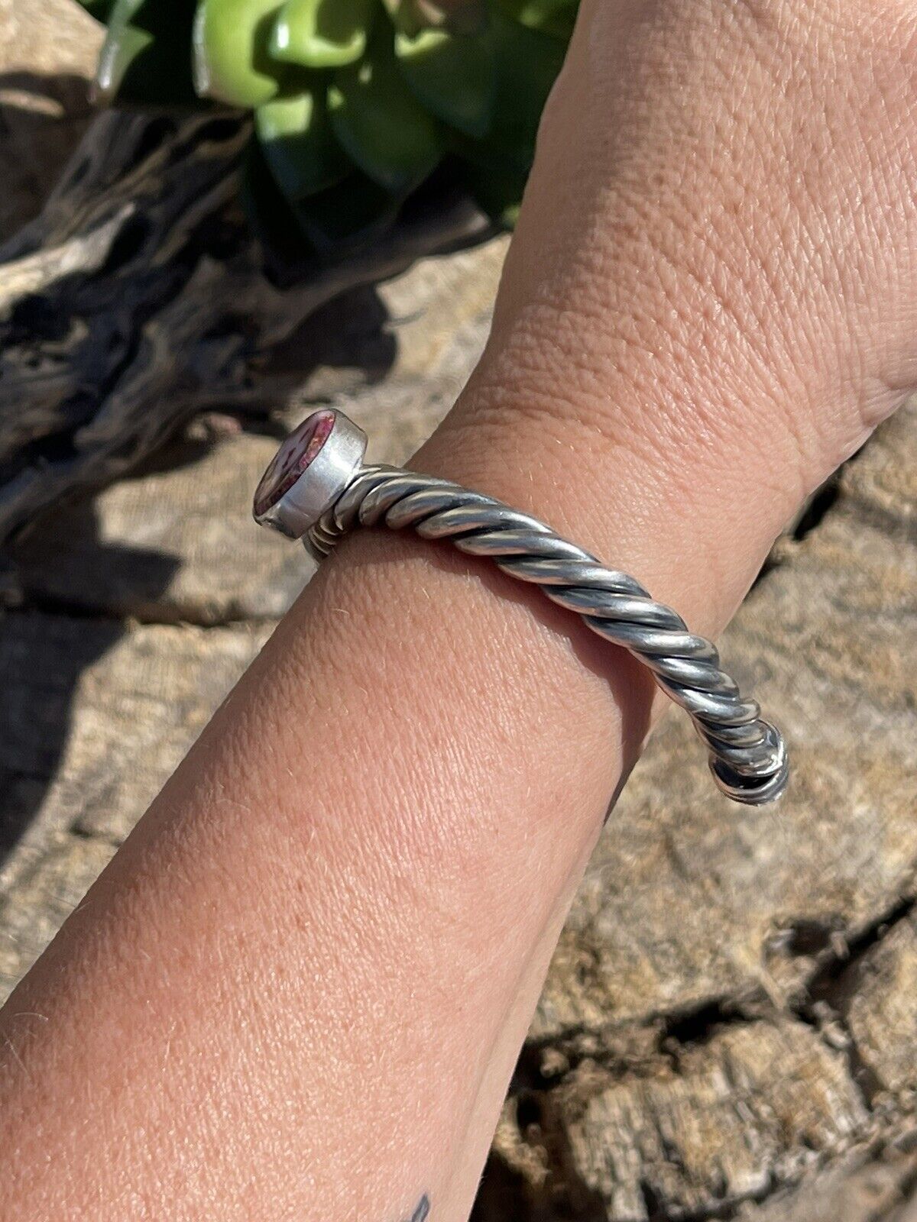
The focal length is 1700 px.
### farther from camera: the silver cuff bracelet or the succulent leaf at (x=383, y=119)?
The succulent leaf

### farther from camera: the spot at (x=247, y=392) or the spot at (x=744, y=216)?
The spot at (x=247, y=392)

### Please report the distance between the lens and the spot at (x=548, y=406). Report lengths in millimeters. No need to be exact.
192 mm

### What's the distance from my viewpoint to the pink stone in millimeters? No need to be exact.
193 mm

### Given 350 mm, is the spot at (x=347, y=703) nearer the camera than that? Write 1 for yes and 0 for no.
1

